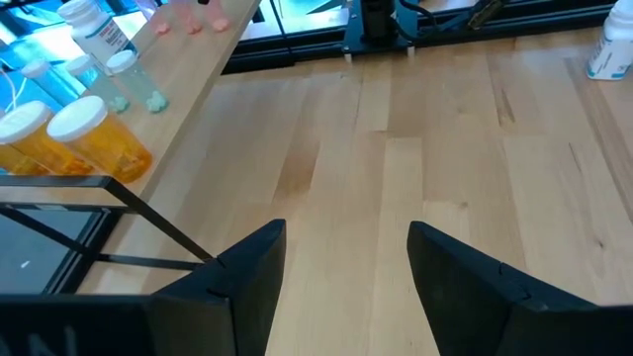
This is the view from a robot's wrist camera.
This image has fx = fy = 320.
(1) Between the white bottle at (97, 35) and the image centre, which has the smaller pixel x-coordinate, the centre or the object?
Solution: the object
(2) If the camera pans steadily, which direction, right or left, makes the white bottle at (97, 35) drop out of view soonest?
Solution: right
